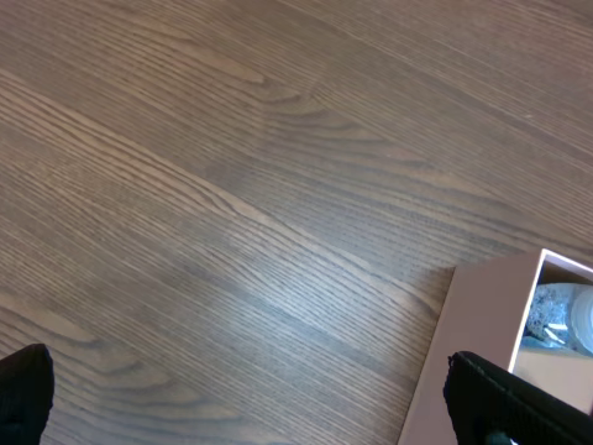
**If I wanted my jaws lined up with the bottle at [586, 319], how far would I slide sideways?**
0.202 meters right

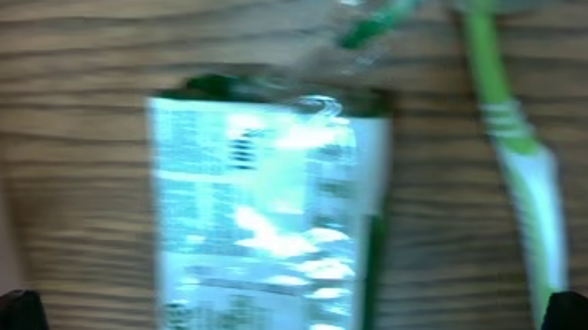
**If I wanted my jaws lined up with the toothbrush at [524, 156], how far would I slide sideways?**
0.059 meters right

